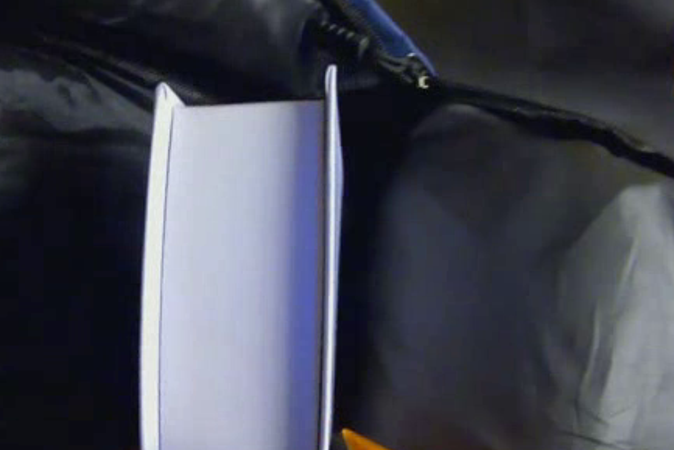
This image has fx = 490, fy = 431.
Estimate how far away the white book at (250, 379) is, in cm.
10.8
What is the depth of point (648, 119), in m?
0.404
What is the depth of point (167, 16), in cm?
13.4
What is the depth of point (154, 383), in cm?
10.4
